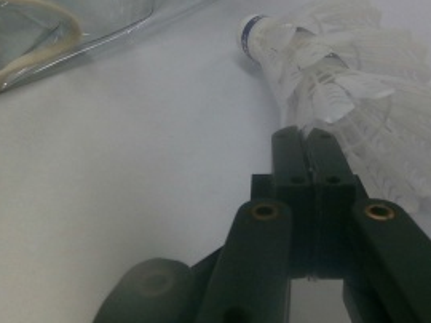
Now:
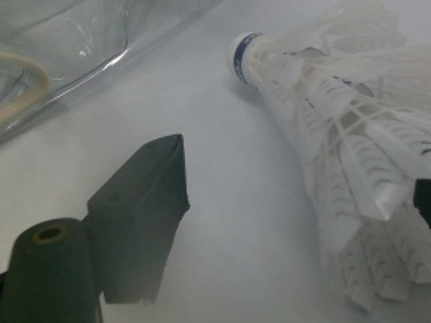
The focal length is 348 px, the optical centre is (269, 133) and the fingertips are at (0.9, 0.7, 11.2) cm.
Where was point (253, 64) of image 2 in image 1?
[257, 38]
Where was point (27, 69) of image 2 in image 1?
[64, 22]
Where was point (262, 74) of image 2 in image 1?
[263, 45]
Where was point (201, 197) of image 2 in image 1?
[196, 142]
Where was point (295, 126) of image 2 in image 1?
[281, 81]
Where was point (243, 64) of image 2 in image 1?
[249, 39]
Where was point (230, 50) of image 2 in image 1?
[240, 27]
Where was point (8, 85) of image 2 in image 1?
[44, 35]
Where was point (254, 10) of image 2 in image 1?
out of view
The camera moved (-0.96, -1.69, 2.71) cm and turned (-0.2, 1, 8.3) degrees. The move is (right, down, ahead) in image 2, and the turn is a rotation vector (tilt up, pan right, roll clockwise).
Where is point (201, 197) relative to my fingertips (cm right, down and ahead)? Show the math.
Match in image 1: (196, 142)
Lens distortion: small
Without the rotation = (196, 142) rotated by (0.2, -1, -8.3) degrees = (192, 152)
Parallax in y = 152 - 197 = -45 px
Pixels from centre = 152 - 133 = 19 px
Depth = (focal length · move down - pixels from centre · move ahead) / parallax = (348 · (-1.69) - 19 · 2.71) / (-45) = (-588.12 - 51.49) / (-45) = -639.61 / (-45) = 14.2 cm
Right of the camera = (x - centre x) · depth / focal length = (201 - 269) · 14.2 / 348 = -2.8 cm
Down from the camera = (y - centre y) · depth / focal length = (197 - 133) · 14.2 / 348 = 2.6 cm
Offset = (right, down, depth) - fingertips = (-2.8, 2.6, 14.2) - (0.9, 0.7, 11.2) = (-3.7, 1.9, 3.0) cm
Between the fingers? no
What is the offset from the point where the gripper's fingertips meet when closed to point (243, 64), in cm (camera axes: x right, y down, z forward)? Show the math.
Match in image 1: (249, 39)
Lens distortion: small
Without the rotation = (249, 39) rotated by (0.2, -1, -8.3) degrees = (229, 42)
Parallax in y = 42 - 64 = -22 px
Pixels from centre = 42 - 133 = -91 px
Depth = (focal length · move down - pixels from centre · move ahead) / parallax = (348 · (-1.69) - (-91) · 2.71) / (-22) = (-588.12 - (-246.61)) / (-22) = -341.51 / (-22) = 15.5 cm
Right of the camera = (x - centre x) · depth / focal length = (243 - 269) · 15.5 / 348 = -1.2 cm
Down from the camera = (y - centre y) · depth / focal length = (64 - 133) · 15.5 / 348 = -3.1 cm
Offset = (right, down, depth) - fingertips = (-1.2, -3.1, 15.5) - (0.9, 0.7, 11.2) = (-2.1, -3.8, 4.3) cm
Between the fingers? no
